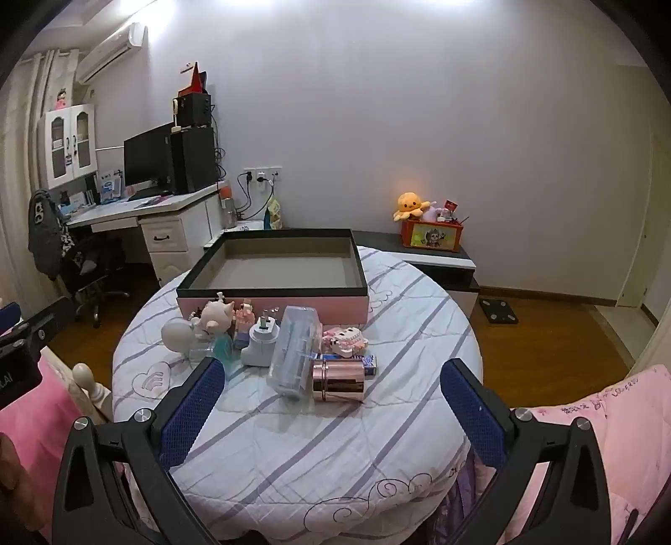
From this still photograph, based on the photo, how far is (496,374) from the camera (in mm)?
1073

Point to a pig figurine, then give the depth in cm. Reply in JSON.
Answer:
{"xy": [216, 319], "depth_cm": 28.6}

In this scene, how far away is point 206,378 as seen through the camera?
3.52 inches

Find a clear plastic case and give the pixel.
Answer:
(294,348)

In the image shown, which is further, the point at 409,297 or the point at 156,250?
the point at 156,250

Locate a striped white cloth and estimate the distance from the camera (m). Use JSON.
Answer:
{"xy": [294, 440], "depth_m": 0.213}

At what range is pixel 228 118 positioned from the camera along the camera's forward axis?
1.248m

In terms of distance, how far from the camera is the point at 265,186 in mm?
1463

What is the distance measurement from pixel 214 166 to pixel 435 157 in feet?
4.291

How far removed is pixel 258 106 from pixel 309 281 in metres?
1.353

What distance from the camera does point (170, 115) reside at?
1221 millimetres

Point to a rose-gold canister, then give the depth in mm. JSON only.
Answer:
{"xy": [338, 382], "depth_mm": 242}

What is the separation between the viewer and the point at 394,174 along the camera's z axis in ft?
4.474

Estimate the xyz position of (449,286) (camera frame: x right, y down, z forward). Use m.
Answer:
(0.625, -0.003, 1.261)

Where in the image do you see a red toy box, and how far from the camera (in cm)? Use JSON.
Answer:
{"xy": [432, 235], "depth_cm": 130.6}

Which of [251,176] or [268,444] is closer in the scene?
[268,444]

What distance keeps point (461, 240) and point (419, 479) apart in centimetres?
161.4

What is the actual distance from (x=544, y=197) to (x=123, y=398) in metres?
2.159

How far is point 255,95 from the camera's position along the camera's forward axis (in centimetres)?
116.5

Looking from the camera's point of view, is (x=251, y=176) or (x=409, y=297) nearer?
(x=409, y=297)

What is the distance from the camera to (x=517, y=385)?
99.7 centimetres

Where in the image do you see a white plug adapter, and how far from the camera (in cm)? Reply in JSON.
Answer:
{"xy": [262, 340], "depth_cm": 28.3}

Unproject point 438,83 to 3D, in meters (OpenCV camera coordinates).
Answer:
(0.611, -1.160, 1.029)
